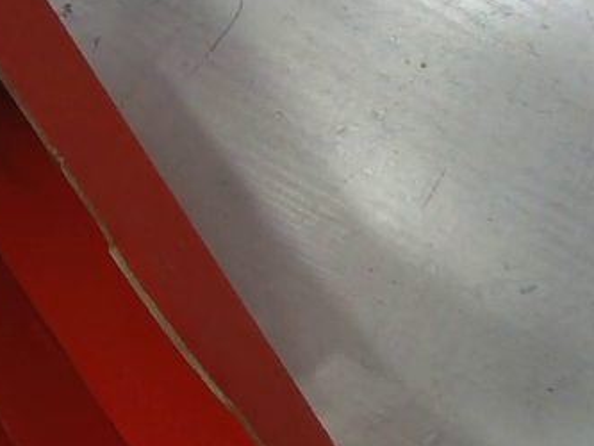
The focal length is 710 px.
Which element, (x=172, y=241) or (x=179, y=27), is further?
(x=179, y=27)

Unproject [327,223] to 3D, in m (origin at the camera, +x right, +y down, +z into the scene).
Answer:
(0.008, 0.000, 0.182)

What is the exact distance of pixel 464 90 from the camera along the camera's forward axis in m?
0.166

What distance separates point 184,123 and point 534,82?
0.289ft

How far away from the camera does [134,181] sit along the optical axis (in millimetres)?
138

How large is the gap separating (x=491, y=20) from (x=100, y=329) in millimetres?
126

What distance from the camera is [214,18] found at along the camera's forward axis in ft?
0.582

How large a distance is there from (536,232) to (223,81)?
0.087 metres

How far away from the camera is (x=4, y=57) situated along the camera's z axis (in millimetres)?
134

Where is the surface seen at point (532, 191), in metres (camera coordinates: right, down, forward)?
(0.057, -0.008, 0.168)

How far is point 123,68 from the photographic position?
0.186 meters

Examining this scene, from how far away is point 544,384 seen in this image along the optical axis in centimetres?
17.7

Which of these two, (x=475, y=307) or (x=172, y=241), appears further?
(x=475, y=307)

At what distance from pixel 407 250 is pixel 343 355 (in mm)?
35

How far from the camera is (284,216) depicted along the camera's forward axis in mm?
184

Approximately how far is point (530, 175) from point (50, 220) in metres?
0.122

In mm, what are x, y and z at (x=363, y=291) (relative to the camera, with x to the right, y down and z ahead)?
(17, 18, 184)

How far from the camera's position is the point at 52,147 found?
131 mm

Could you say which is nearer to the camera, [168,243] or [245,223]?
[168,243]

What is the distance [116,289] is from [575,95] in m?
0.123

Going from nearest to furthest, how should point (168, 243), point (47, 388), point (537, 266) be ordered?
point (168, 243) < point (537, 266) < point (47, 388)

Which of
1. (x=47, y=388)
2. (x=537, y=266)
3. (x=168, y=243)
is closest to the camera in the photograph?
(x=168, y=243)

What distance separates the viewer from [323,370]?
7.54 inches
